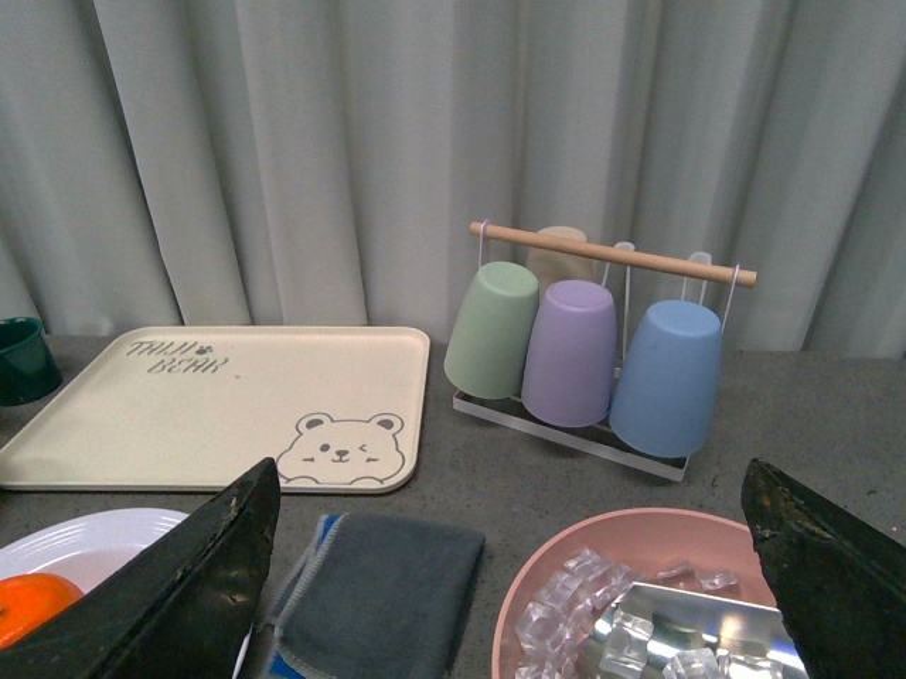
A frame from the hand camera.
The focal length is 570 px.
Q: How far left or right should I steer the arm to line up with the orange at (33, 597) in inches?
A: left: 10.4 in
Q: From the wrist cam's point of view, where is the plate at (649, 538) relative to the gripper's aim, horizontally and vertically in inches?
A: right: 4.2 in and down: 7.6 in
Q: wrist cam says up or down from the tool axis for the orange at (33, 597)?
A: down
